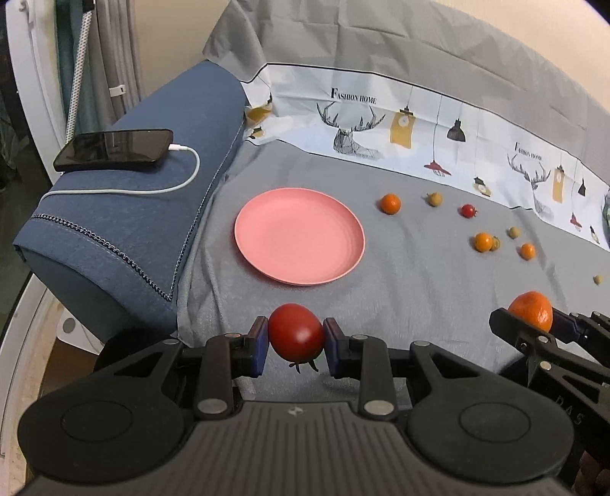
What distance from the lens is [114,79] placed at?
0.58m

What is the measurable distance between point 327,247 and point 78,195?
0.35m

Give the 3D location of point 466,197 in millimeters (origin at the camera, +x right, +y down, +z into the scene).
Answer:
(410, -140, 593)

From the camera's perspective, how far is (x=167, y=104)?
0.40 m

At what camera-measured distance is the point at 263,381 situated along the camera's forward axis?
0.31m

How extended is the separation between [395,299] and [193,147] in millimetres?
376

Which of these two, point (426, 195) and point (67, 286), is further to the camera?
point (426, 195)

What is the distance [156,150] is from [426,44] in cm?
70.4

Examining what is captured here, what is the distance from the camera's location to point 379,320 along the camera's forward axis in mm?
375

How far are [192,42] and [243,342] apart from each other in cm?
103.1

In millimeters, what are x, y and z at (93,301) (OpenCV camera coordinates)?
(-215, 48, 239)

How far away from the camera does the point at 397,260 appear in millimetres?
449

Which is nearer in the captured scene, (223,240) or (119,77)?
(223,240)

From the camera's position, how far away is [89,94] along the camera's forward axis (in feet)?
1.81

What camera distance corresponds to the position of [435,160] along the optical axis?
670 mm

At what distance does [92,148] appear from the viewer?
277mm

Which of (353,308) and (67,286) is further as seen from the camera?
(353,308)

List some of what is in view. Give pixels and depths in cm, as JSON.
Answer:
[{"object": "smooth round red tomato", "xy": [297, 332], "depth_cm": 12.9}, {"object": "dimpled round orange mandarin", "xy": [531, 310], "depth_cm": 13.9}]
